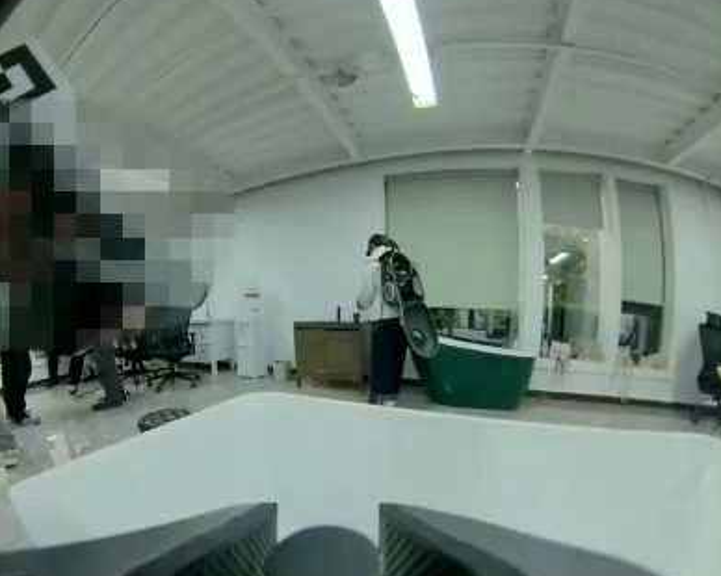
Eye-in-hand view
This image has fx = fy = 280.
Say the depth of point <381, 396>. Report lengths in metres. Roughly is fine. Number only.
2.2
Check whether the distance from the camera to point <97, 523> exceeds 0.2 metres. True or false?
true
Where along the depth axis is point <292, 290>, counting from the camera, in metres? Roughly is fine. Number only.
3.6
Camera-wise, point <471, 262> or point <305, 443>, which is closer?
point <305, 443>
Looking at this photo, would you say point <445, 476> is nearer to the camera than point <246, 130>? True or false?
true
Point <292, 290> and point <97, 523>: distance, in metres? Roughly is fine. Number only.
3.4
